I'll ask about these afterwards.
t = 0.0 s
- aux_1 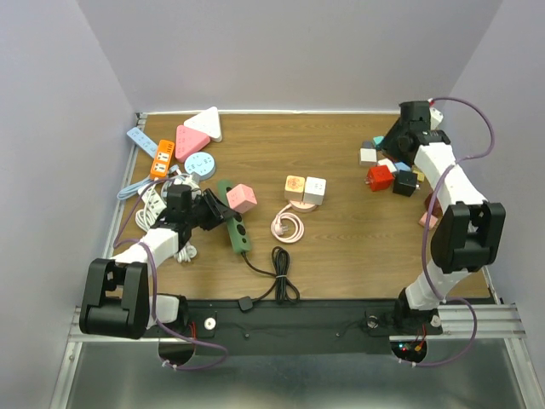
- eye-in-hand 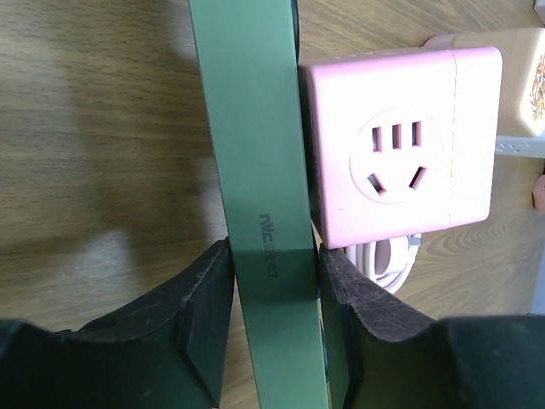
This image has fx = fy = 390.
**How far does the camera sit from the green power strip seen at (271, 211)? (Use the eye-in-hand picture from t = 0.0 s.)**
126 millimeters

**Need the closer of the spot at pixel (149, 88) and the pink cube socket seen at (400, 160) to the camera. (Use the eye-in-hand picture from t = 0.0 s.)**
the pink cube socket seen at (400, 160)

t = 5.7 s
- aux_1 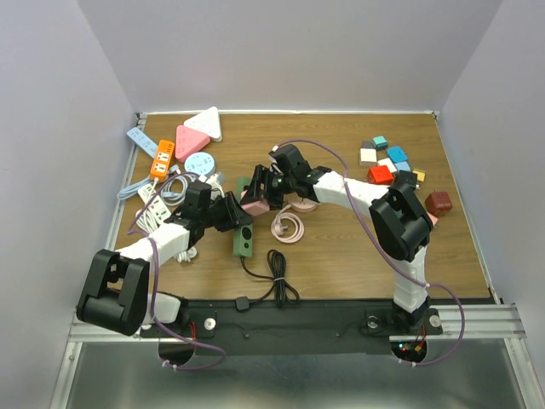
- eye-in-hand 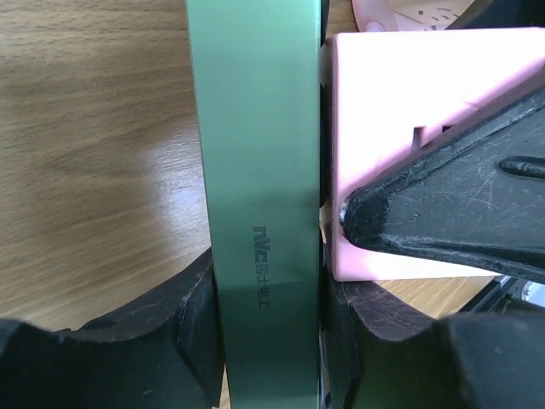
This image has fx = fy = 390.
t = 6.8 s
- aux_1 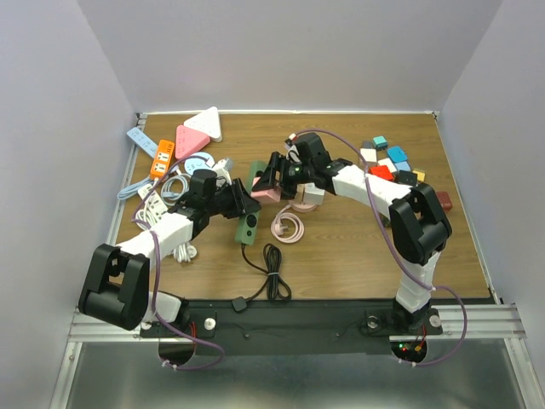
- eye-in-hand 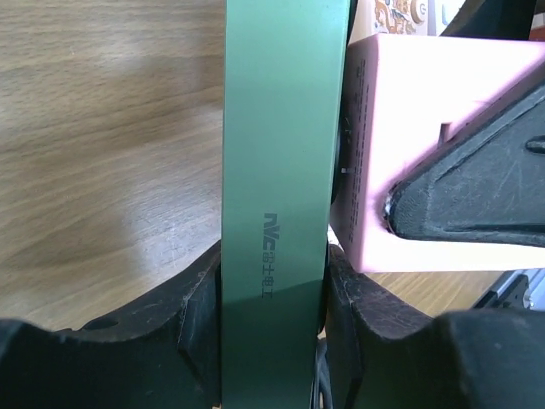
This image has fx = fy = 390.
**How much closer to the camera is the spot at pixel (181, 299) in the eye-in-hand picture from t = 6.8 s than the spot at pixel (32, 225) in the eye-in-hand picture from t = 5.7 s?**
58 millimeters

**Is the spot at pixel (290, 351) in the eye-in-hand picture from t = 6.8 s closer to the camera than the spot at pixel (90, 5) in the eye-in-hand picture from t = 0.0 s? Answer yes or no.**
yes

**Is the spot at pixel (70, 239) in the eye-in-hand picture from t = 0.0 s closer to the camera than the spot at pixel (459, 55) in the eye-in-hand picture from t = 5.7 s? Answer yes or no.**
no

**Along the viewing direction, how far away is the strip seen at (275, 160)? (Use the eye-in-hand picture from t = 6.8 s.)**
95 millimeters

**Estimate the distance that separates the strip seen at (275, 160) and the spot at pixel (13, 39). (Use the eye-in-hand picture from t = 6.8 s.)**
149 millimeters

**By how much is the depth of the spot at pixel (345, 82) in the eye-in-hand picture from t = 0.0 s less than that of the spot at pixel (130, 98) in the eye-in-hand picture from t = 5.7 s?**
52 millimeters

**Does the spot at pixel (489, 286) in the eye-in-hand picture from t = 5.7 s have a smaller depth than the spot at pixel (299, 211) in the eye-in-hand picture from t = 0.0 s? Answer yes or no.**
no

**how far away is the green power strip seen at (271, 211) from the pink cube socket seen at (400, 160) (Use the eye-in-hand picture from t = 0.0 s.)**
43 millimeters

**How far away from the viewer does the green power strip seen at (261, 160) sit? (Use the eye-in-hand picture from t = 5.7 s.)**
89 millimeters

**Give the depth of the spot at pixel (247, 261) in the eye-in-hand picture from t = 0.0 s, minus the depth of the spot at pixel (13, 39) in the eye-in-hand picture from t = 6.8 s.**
-42 millimeters

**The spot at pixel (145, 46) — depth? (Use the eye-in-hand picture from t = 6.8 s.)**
207 millimeters

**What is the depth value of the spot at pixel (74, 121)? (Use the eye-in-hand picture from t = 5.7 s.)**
151 millimeters

